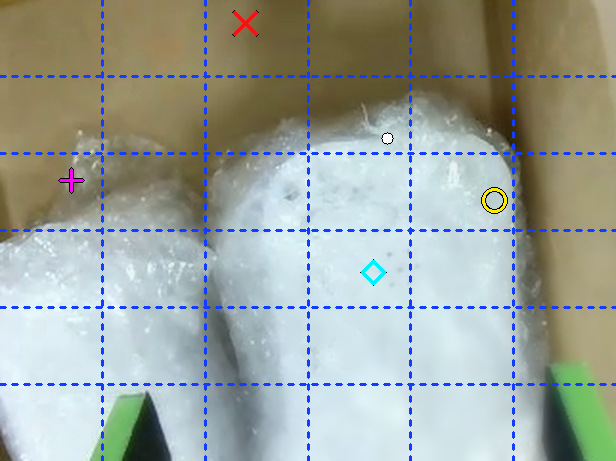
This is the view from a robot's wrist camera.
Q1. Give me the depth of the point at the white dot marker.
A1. 17.5 cm

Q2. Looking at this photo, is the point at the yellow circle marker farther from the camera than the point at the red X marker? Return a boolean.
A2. false

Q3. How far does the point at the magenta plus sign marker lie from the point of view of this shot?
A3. 22.9 cm

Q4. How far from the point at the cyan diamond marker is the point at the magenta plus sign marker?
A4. 11.4 cm

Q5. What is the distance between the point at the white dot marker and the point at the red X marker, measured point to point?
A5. 7.8 cm

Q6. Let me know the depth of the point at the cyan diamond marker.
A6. 17.6 cm

